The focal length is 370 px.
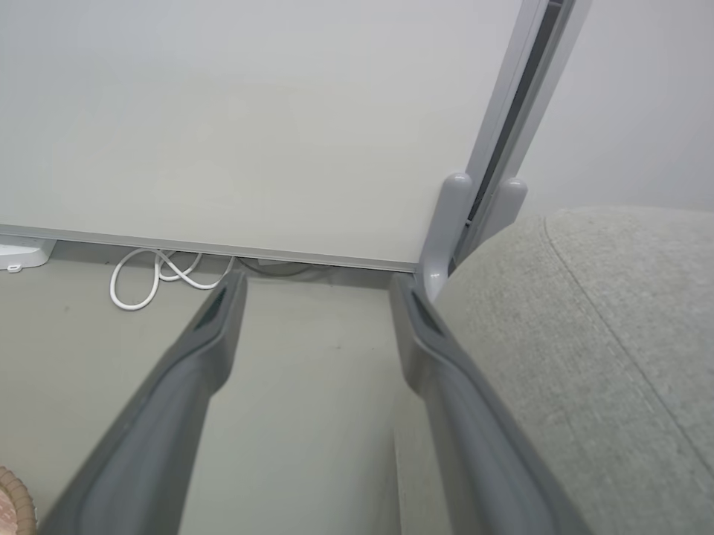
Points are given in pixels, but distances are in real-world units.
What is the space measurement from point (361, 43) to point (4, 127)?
48.8 cm

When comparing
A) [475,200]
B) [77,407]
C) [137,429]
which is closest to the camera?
[137,429]

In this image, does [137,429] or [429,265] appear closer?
[137,429]

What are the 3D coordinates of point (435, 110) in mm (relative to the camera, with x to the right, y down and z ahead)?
(96, -196, 462)

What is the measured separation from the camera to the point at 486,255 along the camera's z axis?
26.3cm

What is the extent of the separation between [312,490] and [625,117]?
1.918 feet

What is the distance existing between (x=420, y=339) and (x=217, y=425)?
0.43 m

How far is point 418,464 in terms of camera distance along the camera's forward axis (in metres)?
0.25

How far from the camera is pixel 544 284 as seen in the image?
0.649 ft

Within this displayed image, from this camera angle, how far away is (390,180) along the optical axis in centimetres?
51.7

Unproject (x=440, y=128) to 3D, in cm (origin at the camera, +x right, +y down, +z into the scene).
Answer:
(10.6, -17.8, 47.8)

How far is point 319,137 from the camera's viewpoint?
1.556 feet

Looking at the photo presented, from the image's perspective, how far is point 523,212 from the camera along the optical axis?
1.848 feet

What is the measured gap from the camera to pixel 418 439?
26.0cm

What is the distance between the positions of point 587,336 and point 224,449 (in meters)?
0.39

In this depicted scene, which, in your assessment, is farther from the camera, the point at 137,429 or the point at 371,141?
the point at 371,141

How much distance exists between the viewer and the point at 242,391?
465mm

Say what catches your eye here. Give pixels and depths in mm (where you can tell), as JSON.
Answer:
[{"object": "coiled white cable", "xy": [159, 270]}, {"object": "pale wall", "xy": [182, 111], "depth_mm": 441}]
